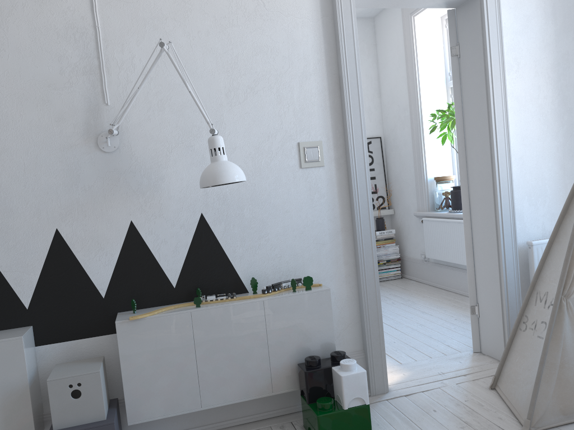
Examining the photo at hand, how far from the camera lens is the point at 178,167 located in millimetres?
2314

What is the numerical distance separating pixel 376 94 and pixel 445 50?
95 cm

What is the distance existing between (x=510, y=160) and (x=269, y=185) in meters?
1.36

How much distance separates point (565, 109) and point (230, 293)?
7.25 feet

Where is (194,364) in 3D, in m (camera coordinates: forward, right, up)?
(2.19, -0.41, -0.64)

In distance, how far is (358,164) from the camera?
2504mm

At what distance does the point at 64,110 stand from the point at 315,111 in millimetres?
1160

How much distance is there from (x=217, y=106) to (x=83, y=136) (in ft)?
2.02

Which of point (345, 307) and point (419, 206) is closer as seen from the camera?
point (345, 307)

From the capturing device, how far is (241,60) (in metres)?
2.38

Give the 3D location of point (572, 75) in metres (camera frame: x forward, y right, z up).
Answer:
(2.90, 1.66, 0.84)

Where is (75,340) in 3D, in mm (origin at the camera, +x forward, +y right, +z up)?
(2220, -945, -541)

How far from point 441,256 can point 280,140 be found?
277cm

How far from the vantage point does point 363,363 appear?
2.58 metres

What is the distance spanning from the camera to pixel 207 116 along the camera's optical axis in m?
2.12

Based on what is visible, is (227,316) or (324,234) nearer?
(227,316)

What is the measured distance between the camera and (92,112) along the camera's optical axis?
221cm

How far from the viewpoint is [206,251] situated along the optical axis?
236 centimetres

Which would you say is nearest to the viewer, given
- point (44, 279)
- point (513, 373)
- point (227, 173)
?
point (227, 173)

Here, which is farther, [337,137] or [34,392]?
[337,137]

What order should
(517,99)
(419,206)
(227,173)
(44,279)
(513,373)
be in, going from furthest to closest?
(419,206)
(517,99)
(513,373)
(44,279)
(227,173)

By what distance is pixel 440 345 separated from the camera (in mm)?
3223

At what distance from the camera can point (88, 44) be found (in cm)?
219
